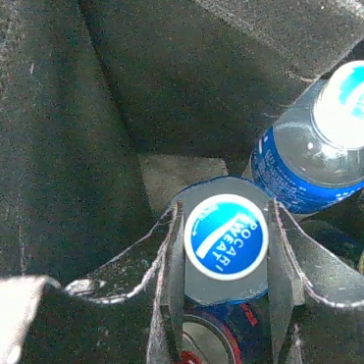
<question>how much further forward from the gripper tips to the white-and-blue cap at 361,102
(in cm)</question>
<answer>I'd say 3.0 cm.</answer>
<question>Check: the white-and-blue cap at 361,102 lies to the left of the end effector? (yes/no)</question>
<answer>No.</answer>
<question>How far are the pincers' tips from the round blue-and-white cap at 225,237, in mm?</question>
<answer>Estimated at 21 mm.</answer>
